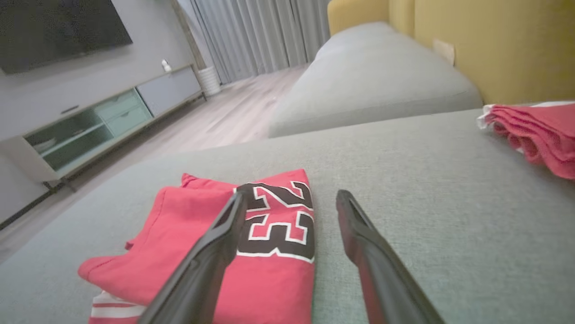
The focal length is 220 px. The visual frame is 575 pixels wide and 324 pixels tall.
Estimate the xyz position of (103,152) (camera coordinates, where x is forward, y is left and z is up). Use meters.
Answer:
(1.860, 1.585, 0.231)

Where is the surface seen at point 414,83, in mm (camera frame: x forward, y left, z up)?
(544, -316, 239)

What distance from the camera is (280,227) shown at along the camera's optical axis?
18.2 centimetres

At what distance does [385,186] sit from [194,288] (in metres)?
0.216

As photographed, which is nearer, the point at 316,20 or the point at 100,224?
the point at 100,224

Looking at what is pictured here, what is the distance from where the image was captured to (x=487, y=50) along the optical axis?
48.8 centimetres

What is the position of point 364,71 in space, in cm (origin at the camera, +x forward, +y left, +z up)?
(69.9, -24.3, 34.4)

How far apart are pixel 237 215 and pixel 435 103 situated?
0.574 m

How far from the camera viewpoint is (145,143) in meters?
2.155

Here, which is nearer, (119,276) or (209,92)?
(119,276)

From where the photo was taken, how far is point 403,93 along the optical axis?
529mm

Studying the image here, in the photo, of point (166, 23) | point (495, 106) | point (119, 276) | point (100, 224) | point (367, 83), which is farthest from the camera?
point (166, 23)

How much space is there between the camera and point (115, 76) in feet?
7.197

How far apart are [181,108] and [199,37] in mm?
1283

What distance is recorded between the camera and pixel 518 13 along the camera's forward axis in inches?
14.79

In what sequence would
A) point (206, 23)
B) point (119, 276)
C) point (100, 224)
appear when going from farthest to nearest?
point (206, 23)
point (100, 224)
point (119, 276)

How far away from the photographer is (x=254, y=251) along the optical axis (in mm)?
175

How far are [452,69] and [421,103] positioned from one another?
7.84 inches

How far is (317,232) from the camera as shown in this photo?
0.684 ft

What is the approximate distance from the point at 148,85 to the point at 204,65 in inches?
53.24

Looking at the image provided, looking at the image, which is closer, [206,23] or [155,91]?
[155,91]

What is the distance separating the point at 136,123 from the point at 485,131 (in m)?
2.544

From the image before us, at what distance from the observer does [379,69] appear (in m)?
0.677
